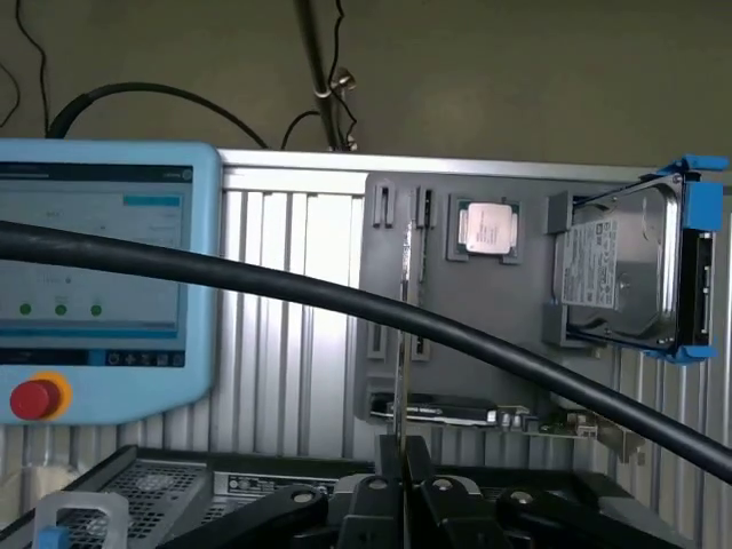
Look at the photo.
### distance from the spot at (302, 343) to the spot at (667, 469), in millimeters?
348 mm

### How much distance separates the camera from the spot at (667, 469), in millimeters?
402 mm

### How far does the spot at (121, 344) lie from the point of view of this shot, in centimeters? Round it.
36 cm

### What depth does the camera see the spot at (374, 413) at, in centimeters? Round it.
33 cm

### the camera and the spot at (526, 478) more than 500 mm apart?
nope

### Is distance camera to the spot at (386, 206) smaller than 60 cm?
yep

